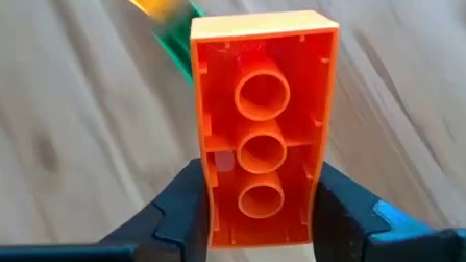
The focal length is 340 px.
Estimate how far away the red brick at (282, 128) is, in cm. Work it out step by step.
Real size ≈ 3.2 cm
Endpoints: (199, 133), (327, 126)
Size in the image = √((327 - 199)² + (133 - 126)²) = 128 px
Distance from the camera = focal length · real size / size in the image = 340 · 3.2 / 128 = 8.5 cm
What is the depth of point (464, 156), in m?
0.17
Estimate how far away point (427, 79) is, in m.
0.18
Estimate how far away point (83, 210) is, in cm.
26.1
